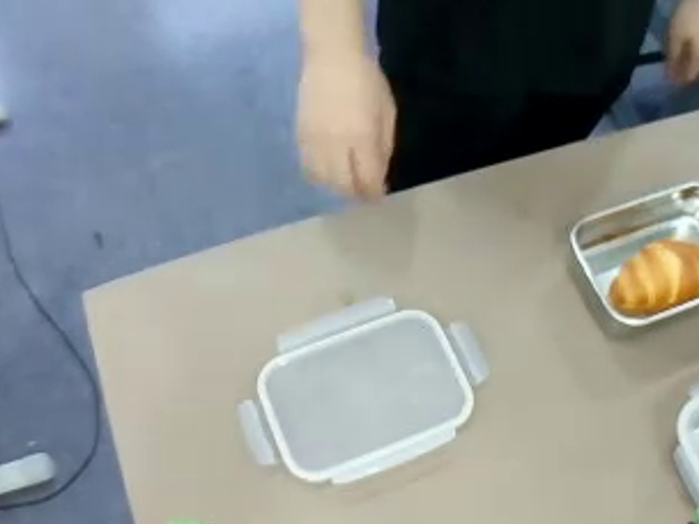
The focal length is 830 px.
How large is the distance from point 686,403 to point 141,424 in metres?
0.508

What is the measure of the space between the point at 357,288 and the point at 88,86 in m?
1.606

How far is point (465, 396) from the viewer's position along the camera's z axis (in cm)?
76.9

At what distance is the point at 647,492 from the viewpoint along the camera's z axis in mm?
721

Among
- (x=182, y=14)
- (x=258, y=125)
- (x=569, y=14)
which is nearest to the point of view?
(x=569, y=14)

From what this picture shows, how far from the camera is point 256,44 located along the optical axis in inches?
87.57

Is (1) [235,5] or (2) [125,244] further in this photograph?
(1) [235,5]

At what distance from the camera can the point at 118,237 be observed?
1.935 metres

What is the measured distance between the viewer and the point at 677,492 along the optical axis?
0.720m

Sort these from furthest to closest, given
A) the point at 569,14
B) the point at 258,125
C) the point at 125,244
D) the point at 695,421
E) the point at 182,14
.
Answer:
1. the point at 182,14
2. the point at 258,125
3. the point at 125,244
4. the point at 569,14
5. the point at 695,421

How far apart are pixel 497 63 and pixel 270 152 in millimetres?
1241

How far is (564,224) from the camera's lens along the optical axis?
86.9 cm

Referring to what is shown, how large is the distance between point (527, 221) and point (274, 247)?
0.878 ft

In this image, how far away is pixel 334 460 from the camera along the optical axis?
2.444 ft

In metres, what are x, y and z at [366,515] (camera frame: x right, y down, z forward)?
(0.012, 0.226, 0.722)

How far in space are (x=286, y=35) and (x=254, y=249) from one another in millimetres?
1508

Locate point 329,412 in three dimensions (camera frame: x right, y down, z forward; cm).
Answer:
(-2.0, 13.9, 76.8)

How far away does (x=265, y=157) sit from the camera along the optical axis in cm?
203.4

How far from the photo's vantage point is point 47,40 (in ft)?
7.467

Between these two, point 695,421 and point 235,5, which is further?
point 235,5

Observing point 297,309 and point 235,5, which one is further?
point 235,5

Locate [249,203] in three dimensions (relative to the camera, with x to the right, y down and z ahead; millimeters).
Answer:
(-238, -139, 1965)

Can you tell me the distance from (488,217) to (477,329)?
13.4cm
